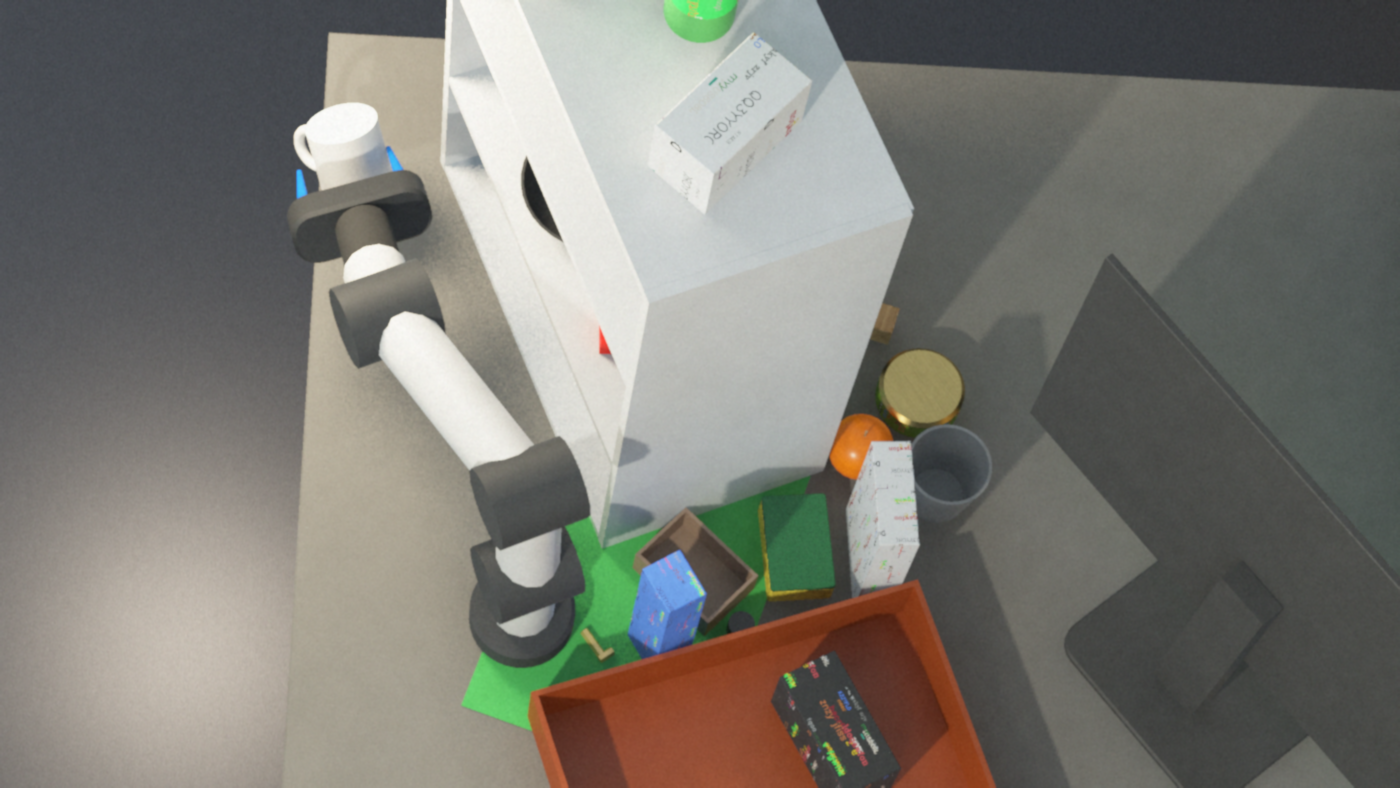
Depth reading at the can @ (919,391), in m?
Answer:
In this image, the depth of the can @ (919,391) is roughly 3.2 meters.
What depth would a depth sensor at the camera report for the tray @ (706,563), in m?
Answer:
The range from the camera to the tray @ (706,563) is 3.1 meters.
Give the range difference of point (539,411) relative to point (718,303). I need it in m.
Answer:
Along the viewing axis, point (539,411) lies beyond point (718,303) by 0.5 meters.
